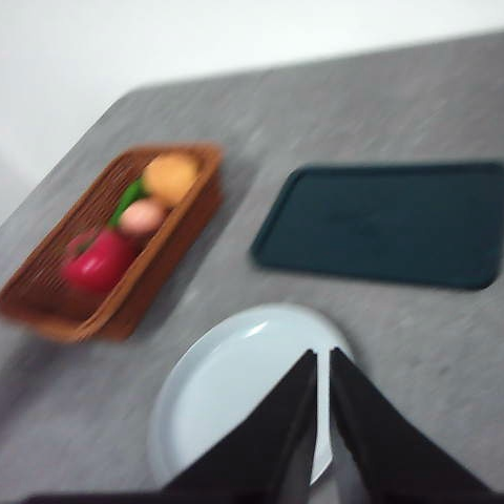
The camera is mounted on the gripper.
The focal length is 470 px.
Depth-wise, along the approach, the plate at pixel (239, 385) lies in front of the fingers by 10 inches.
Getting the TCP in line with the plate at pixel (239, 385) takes 3 inches left and 8 inches down.
